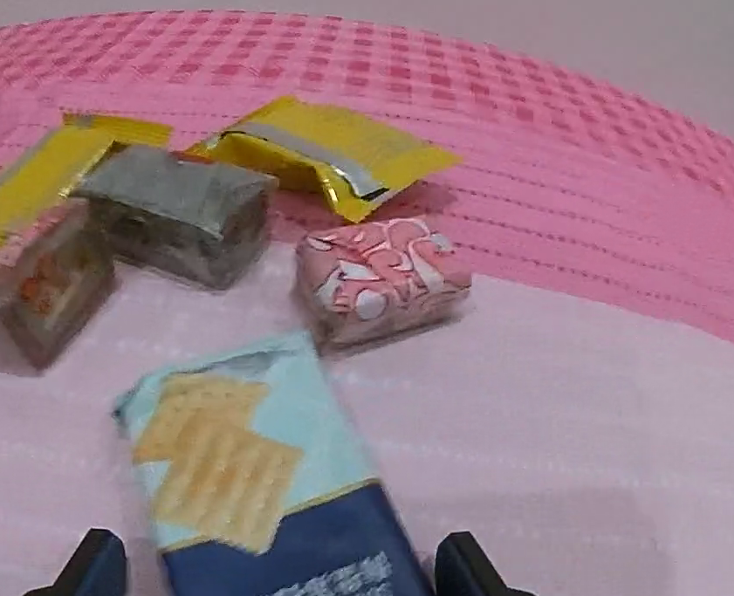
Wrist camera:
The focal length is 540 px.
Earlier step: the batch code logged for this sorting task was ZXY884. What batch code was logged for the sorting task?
The batch code logged was ZXY884.
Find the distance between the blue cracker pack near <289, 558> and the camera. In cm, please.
Approximately 10.0 centimeters.
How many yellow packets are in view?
There are two yellow packets in view.
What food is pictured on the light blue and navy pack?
Crackers
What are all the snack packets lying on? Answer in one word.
Cloth
